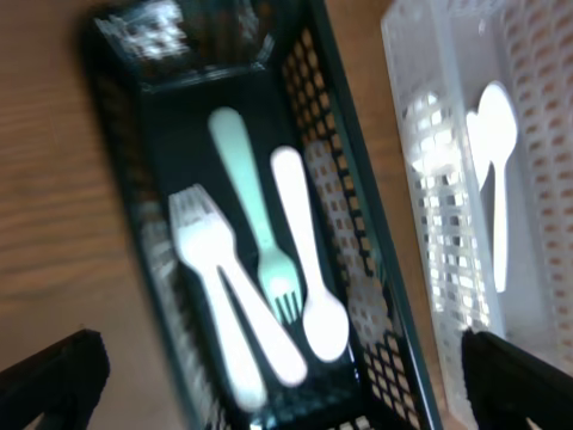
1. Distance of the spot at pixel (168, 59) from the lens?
The depth is 239 mm.
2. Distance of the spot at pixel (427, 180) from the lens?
The depth is 283 mm.
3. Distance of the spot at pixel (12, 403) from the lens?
The depth is 64 mm.
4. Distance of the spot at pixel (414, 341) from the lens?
The depth is 215 mm.
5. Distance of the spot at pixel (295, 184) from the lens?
The depth is 278 mm.
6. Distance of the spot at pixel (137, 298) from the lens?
The depth is 265 mm.
